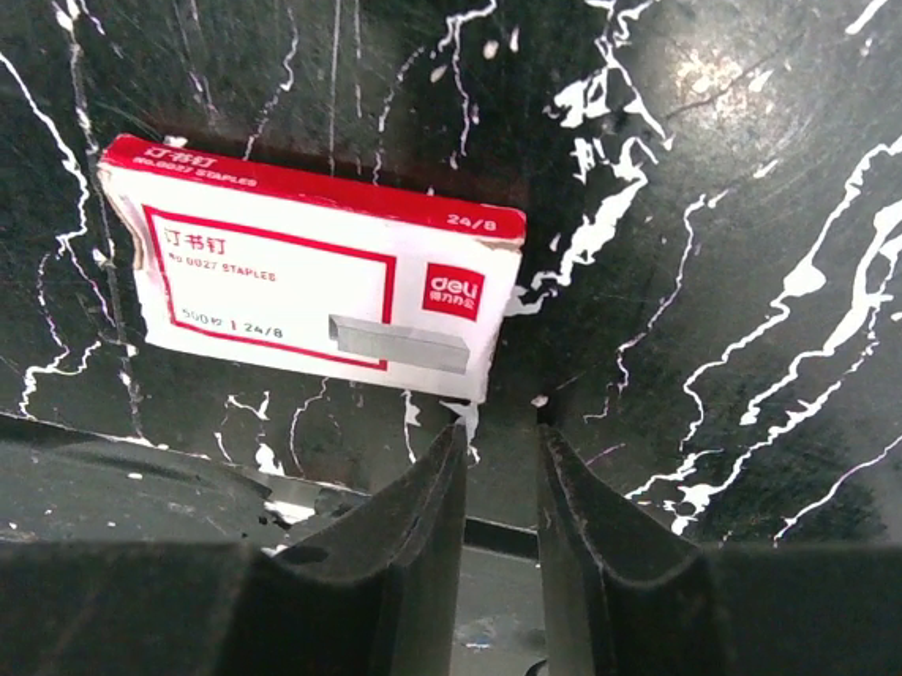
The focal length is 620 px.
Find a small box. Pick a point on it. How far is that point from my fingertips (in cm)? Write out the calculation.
Where the fingertips would meet: at (500, 441), depth ≈ 14.9 cm
Small box: at (272, 266), depth ≈ 10.6 cm
Forward = object depth - fingertip depth = 10.6 - 14.9 = -4.3 cm
Right of the fingertips ≈ -3.9 cm
Down from the fingertips ≈ -3.6 cm
Straight-line distance = sqrt(forward^2 + right^2 + down^2) = sqrt((-4.3)^2 + (-3.9)^2 + (-3.6)^2) = 6.8 cm
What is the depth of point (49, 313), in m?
0.134
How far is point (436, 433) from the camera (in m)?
0.152
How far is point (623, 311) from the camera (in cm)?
12.2
